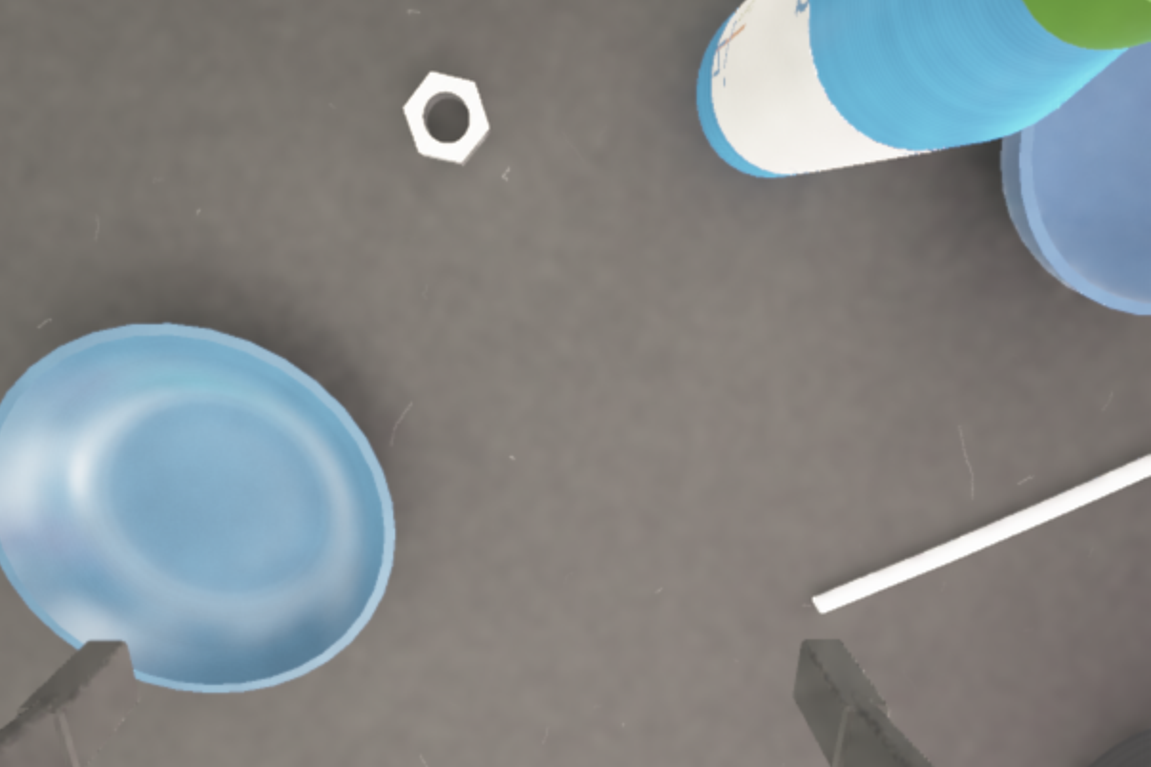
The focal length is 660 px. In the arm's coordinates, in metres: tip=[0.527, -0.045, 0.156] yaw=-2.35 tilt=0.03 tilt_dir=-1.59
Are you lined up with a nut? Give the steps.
Nut: pixel (428, 100)
Going straight down, the gripper lands at: (492, 447)
Error right in the image: about -0.015 m
Error up in the image: about 0.099 m
Image right, in the arm's axes = (cos(yaw), sin(yaw)) = (cos(-2.35), sin(-2.35)) = (-0.703, -0.711)
Image up, in the arm's axes = (-sin(yaw), cos(yaw)) = (0.711, -0.703)
Move = error right * image right + error up * image up = -0.015 * (-0.703, -0.711) + 0.099 * (0.711, -0.703) = (0.081, -0.059) m
New position = tip + move = (0.527, -0.045) + (0.081, -0.059) = (0.608, -0.104) m
Length of the move = sqrt(0.081^2 + (-0.059)^2) = 0.100 m
Lined up (within 0.02 m)? 0.100 >= 0.02, so no
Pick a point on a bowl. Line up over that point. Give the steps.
Bowl: pixel (188, 506)
Going straight down, the gripper lands at: (492, 447)
Error right in the image: about -0.096 m
Error up in the image: about -0.018 m
Image right, in the arm's axes = (cos(yaw), sin(yaw)) = (cos(-2.35), sin(-2.35)) = (-0.703, -0.711)
Image up, in the arm's axes = (-sin(yaw), cos(yaw)) = (0.711, -0.703)
Move = error right * image right + error up * image up = -0.096 * (-0.703, -0.711) + (-0.018) * (0.711, -0.703) = (0.055, 0.081) m
New position = tip + move = (0.527, -0.045) + (0.055, 0.081) = (0.582, 0.036) m
Length of the move = sqrt(0.055^2 + 0.081^2) = 0.098 m
Lined up to begin with (within 0.02 m)? 0.098 >= 0.02, so no
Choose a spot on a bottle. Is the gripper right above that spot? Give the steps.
Bottle: pixel (903, 63)
Going straight down, the gripper lands at: (492, 447)
Error right in the image: about 0.065 m
Error up in the image: about 0.091 m
Image right, in the arm's axes = (cos(yaw), sin(yaw)) = (cos(-2.35), sin(-2.35)) = (-0.703, -0.711)
Image up, in the arm's axes = (-sin(yaw), cos(yaw)) = (0.711, -0.703)
Move = error right * image right + error up * image up = 0.065 * (-0.703, -0.711) + 0.091 * (0.711, -0.703) = (0.019, -0.110) m
New position = tip + move = (0.527, -0.045) + (0.019, -0.110) = (0.546, -0.155) m
Length of the move = sqrt(0.019^2 + (-0.110)^2) = 0.112 m
Lined up (within 0.02 m)? 0.112 >= 0.02, so no
